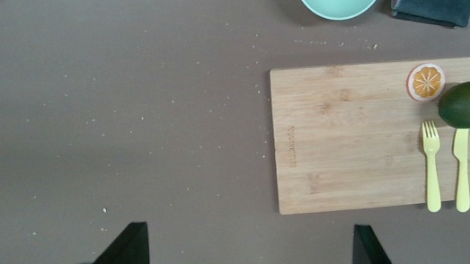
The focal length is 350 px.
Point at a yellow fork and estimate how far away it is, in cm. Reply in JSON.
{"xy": [431, 143], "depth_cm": 53.1}
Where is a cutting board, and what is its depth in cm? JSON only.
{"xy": [348, 120], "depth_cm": 52.9}
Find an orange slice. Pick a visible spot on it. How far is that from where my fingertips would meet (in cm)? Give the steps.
Where the fingertips would meet: at (254, 233), depth ≈ 16.4 cm
Orange slice: at (425, 82), depth ≈ 51.5 cm
Forward = object depth − fingertip depth = 51.5 − 16.4 = 35.1 cm
Right of the fingertips ≈ 23.1 cm
Down from the fingertips ≈ -9.6 cm
Total distance = √(forward² + right² + down²) = √(35.1² + 23.1² + (-9.6)²) = 43.1 cm
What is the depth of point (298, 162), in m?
0.543
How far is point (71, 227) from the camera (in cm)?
57.1
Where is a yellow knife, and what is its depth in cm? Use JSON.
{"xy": [461, 136], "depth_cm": 53.9}
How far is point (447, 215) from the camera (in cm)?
59.1
